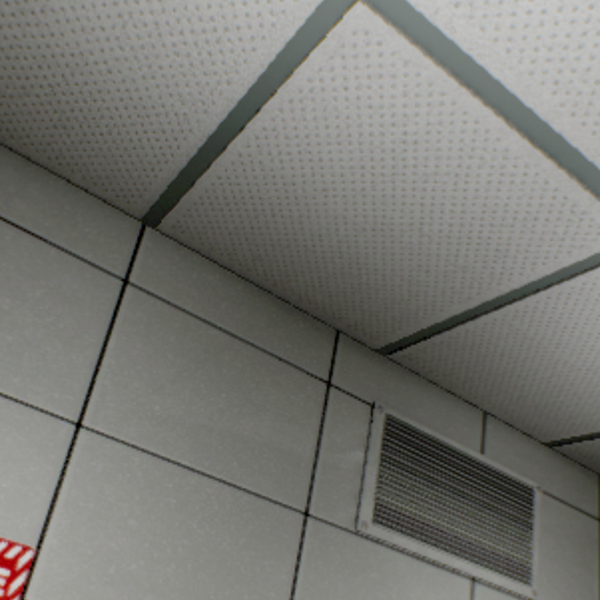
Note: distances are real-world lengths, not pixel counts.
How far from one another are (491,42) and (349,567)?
5.04 feet

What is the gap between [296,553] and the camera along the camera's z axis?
1.96m

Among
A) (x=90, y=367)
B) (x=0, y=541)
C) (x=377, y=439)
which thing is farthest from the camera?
(x=377, y=439)

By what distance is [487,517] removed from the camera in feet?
8.30

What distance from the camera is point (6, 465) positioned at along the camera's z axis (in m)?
1.52

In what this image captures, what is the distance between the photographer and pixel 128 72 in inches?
62.8

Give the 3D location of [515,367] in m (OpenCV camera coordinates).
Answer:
(0.76, 0.27, 2.42)

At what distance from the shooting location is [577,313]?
6.92 ft

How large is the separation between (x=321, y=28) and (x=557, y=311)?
45.6 inches

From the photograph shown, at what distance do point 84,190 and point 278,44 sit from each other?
81cm

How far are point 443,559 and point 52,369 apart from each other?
156 cm

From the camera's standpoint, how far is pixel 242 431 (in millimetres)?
2007

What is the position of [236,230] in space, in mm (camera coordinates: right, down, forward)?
(-207, -198, 2015)

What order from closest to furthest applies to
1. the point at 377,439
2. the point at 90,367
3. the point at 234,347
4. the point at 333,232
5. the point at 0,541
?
1. the point at 0,541
2. the point at 90,367
3. the point at 333,232
4. the point at 234,347
5. the point at 377,439

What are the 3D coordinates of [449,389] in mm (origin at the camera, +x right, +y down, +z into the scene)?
(585, 380, 2639)

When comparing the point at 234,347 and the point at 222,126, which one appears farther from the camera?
the point at 234,347

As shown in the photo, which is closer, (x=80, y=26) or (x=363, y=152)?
(x=80, y=26)

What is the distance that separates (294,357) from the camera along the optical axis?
2252 mm

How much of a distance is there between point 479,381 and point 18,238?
1.74 m

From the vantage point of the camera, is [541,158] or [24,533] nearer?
[24,533]

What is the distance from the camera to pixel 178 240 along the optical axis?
6.87 ft

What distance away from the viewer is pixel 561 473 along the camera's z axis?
2.96 metres

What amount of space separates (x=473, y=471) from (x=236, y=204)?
1.46m
